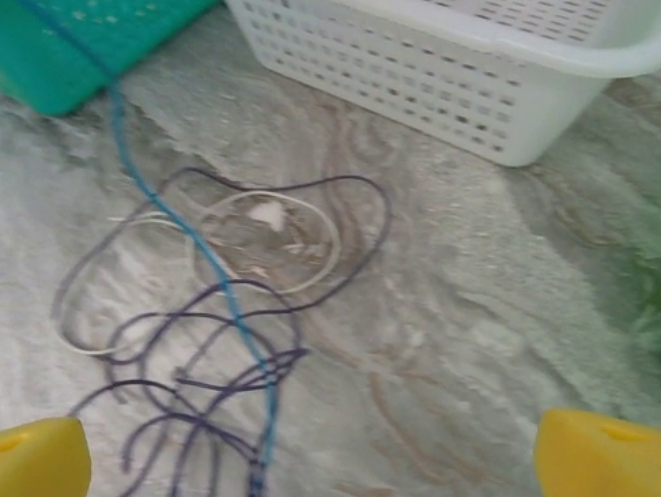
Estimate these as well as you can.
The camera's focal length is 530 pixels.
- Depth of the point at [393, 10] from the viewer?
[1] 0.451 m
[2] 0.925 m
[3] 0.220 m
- 3
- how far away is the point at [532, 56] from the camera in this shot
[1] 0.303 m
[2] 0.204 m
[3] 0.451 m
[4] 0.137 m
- 2
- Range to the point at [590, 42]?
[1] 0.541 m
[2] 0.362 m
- 2
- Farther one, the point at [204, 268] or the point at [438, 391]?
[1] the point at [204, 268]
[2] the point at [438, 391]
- 1
